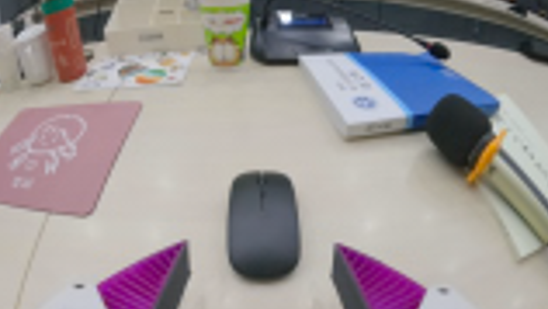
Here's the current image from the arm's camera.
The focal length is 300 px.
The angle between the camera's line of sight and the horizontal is 42 degrees.
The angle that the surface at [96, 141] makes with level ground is 2 degrees.
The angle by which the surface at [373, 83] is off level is 2 degrees.
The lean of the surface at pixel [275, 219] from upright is 89 degrees.
